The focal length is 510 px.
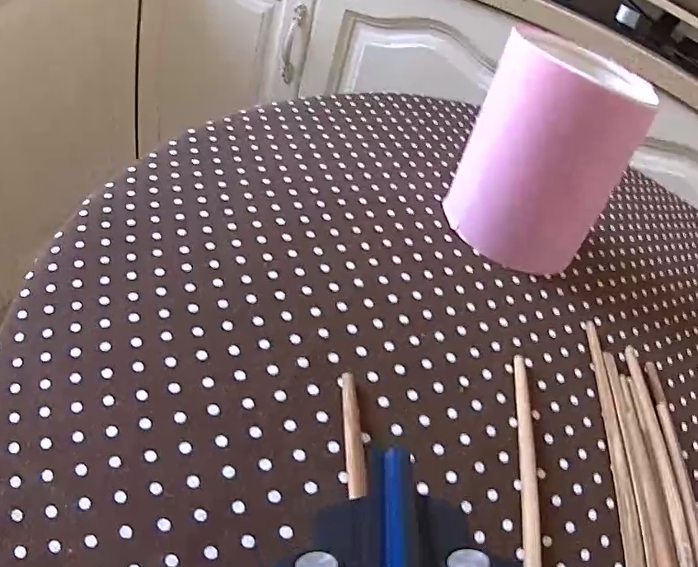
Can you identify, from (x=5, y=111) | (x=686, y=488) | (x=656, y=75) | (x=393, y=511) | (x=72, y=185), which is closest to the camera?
(x=393, y=511)

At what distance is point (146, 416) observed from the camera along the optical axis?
15.6cm

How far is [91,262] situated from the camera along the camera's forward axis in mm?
200

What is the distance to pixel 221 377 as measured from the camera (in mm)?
174

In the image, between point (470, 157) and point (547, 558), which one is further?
point (470, 157)

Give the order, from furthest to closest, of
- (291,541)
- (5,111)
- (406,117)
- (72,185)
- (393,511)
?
(72,185) → (5,111) → (406,117) → (291,541) → (393,511)

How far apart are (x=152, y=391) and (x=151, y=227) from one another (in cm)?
8.9

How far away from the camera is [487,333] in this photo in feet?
0.712

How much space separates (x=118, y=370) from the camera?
0.166 m

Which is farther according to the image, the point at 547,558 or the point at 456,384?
the point at 456,384

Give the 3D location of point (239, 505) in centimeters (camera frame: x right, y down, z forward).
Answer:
(-3.4, 6.7, 14.2)

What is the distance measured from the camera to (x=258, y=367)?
180 millimetres

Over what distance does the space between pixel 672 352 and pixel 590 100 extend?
147mm

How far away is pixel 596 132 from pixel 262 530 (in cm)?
20.5

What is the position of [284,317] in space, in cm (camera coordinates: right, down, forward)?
(-2.6, 1.3, 20.1)

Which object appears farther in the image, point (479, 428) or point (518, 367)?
point (518, 367)

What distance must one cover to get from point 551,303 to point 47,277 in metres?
0.238

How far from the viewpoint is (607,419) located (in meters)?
0.190

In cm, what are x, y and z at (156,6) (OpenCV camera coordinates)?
(-38.3, -55.2, 84.1)

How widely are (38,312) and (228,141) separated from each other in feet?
0.511

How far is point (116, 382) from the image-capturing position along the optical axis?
0.163m

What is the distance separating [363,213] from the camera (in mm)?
263

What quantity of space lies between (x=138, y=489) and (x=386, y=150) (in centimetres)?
25.0
